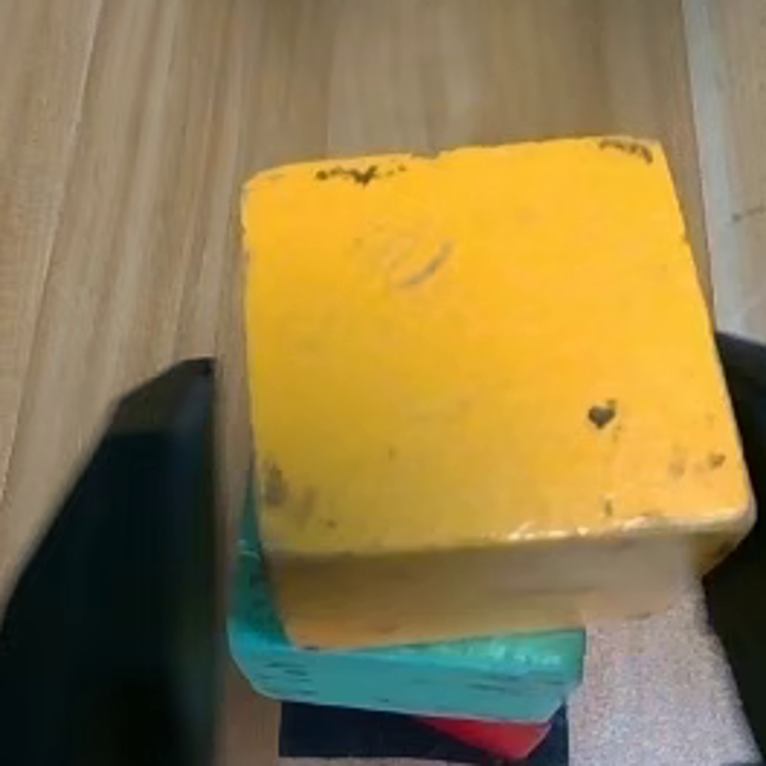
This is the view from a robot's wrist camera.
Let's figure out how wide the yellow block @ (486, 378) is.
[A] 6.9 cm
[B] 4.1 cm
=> [B] 4.1 cm
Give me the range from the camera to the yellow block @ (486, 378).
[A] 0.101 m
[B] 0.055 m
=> [A] 0.101 m
